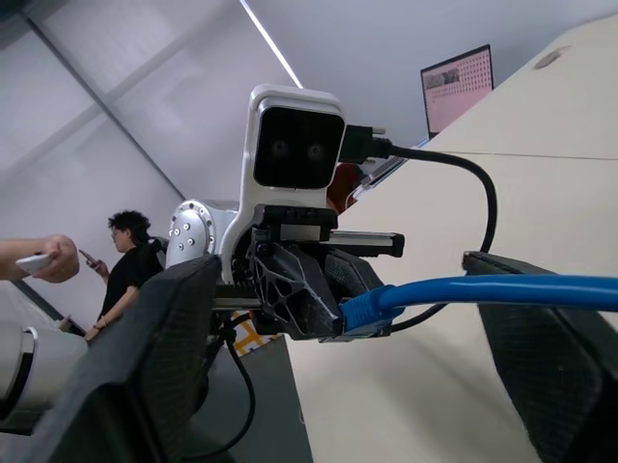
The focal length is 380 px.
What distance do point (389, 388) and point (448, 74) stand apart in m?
0.817

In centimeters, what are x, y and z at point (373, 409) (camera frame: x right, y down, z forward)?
(5.2, 13.1, 28.6)

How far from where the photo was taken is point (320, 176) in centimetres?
17.8

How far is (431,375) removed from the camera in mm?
273

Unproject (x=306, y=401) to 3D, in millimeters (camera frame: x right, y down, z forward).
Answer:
(3, 149, 343)

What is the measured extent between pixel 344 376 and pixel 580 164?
0.994ft

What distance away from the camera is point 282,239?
0.570 feet

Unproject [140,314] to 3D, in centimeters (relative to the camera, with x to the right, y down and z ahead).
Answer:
(-2.9, 1.4, 6.8)

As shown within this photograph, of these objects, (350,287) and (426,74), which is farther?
(426,74)

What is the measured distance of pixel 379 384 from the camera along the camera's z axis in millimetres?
300

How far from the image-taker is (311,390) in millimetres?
350

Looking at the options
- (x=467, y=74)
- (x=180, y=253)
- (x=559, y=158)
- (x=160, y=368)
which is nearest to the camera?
(x=160, y=368)

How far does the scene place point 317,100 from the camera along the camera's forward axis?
0.541 feet

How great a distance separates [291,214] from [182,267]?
3.74 inches

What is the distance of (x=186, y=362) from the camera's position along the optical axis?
75mm

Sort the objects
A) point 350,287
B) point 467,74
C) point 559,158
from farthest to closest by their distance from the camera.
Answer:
point 467,74, point 559,158, point 350,287

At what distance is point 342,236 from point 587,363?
0.152 m

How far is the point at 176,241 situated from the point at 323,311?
0.682ft

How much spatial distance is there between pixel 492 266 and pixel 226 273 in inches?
5.33

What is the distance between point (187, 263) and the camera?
0.093m

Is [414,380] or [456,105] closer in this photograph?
[414,380]

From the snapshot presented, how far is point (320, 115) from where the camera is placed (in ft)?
0.538

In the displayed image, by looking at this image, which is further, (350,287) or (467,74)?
(467,74)
